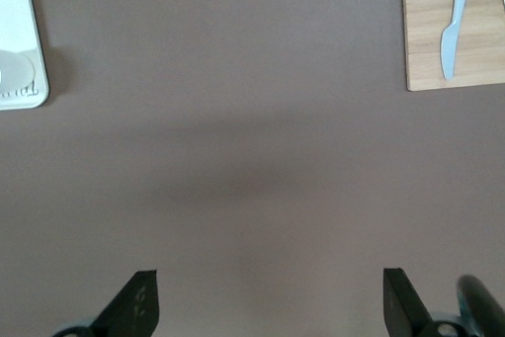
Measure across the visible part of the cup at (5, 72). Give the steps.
True size ≈ 6.2 cm
Endpoints: (5, 50), (5, 92)
Size in the image = 92 - 50 = 42 px
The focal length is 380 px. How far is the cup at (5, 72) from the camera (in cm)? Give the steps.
Distance = focal length × true size / size in the image = 380 × 6.2 / 42 = 56.1 cm
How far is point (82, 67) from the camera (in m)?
0.605
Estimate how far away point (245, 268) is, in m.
0.658
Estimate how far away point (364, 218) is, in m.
0.632
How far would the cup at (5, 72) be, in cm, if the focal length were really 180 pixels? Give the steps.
Distance = focal length × true size / size in the image = 180 × 6.2 / 42 = 26.6 cm
